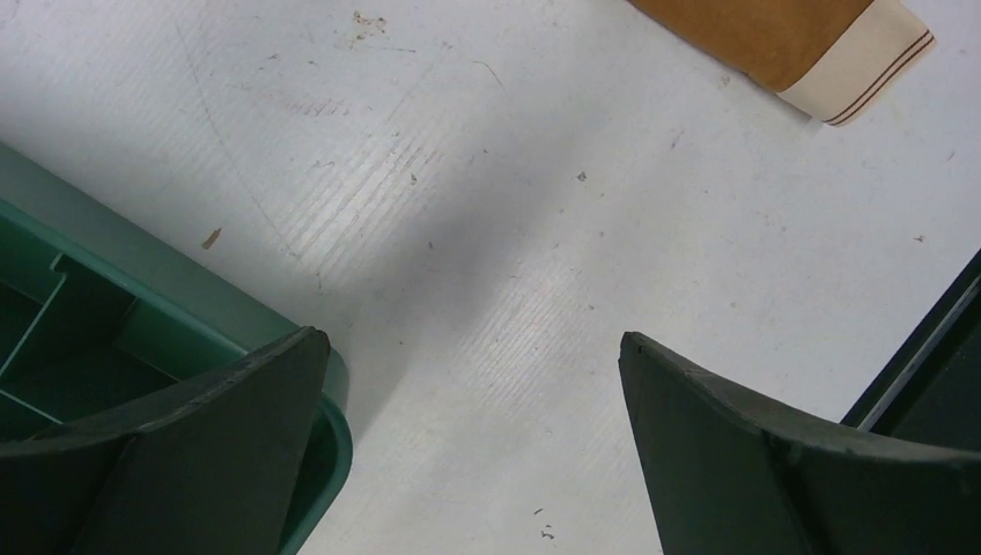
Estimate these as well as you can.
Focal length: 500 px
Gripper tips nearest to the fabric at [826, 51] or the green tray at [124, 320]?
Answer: The green tray is the closer one.
